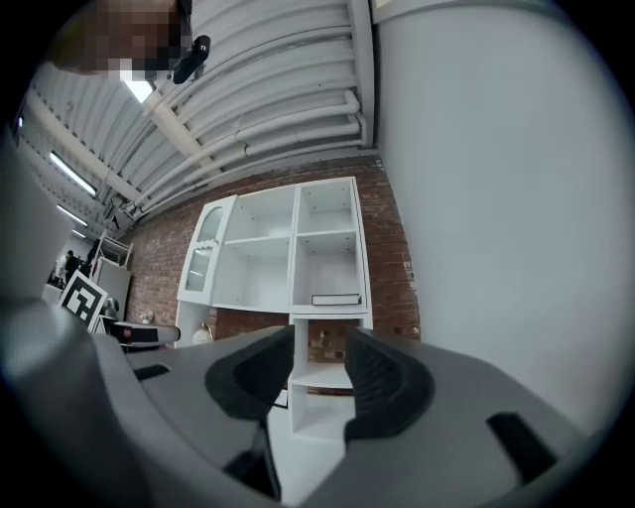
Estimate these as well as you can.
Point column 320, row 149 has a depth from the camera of 115.8 centimetres.
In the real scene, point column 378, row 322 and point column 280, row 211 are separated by 90.5 centimetres, point to point.
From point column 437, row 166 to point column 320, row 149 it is 99.7 centimetres.
